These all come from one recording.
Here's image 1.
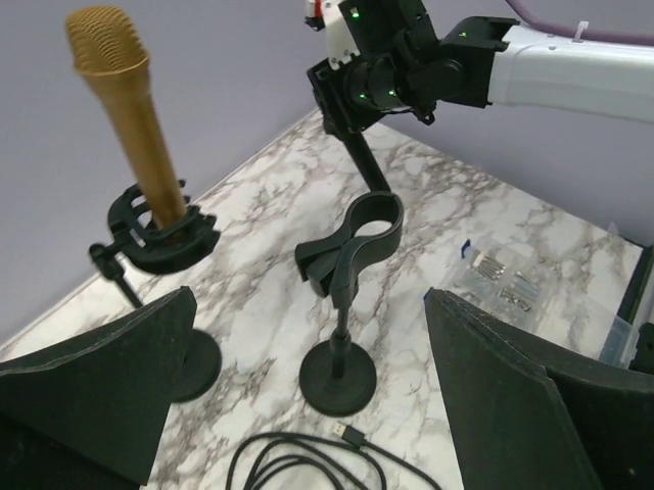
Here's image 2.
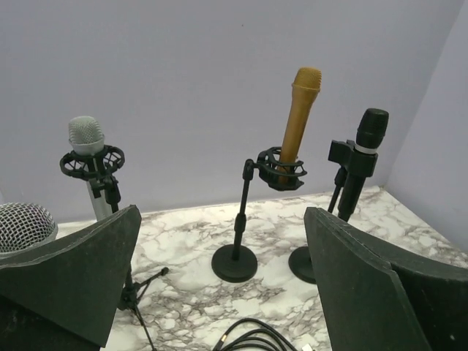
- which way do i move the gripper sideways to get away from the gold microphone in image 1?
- right
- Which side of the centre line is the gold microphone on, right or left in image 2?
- right
